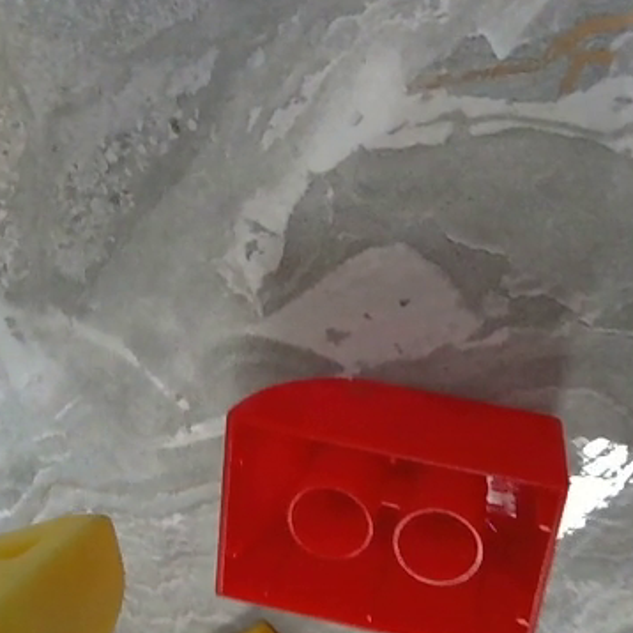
* **the small red square left-right offset relative to the gripper:** 0.7 centimetres left
* **jaw tips to the small red square forward along the approach axis:** 0.6 centimetres
